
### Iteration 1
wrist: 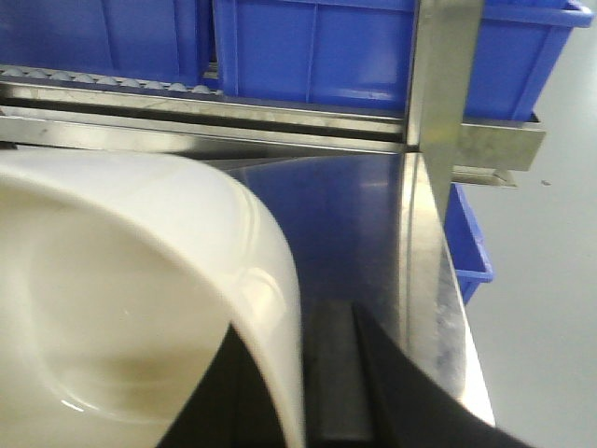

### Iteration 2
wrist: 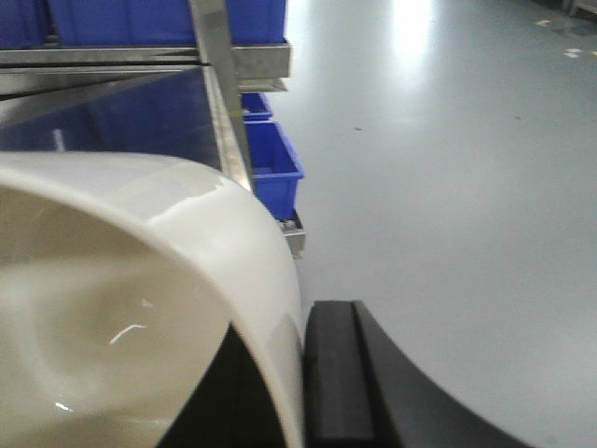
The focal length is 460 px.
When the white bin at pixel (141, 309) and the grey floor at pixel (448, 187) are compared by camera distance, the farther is the grey floor.
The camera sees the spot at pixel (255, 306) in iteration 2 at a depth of 89 mm.
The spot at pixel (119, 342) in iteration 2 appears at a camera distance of 170 mm.
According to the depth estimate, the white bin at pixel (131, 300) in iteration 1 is 159 mm from the camera.
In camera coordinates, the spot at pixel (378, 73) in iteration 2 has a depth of 2577 mm.
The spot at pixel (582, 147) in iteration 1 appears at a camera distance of 1807 mm.
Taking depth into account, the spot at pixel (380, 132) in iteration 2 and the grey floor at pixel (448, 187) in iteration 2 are 484 mm apart.
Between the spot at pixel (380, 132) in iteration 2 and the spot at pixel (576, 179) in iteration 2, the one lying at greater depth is the spot at pixel (380, 132) in iteration 2.
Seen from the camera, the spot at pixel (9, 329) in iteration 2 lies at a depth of 165 mm.
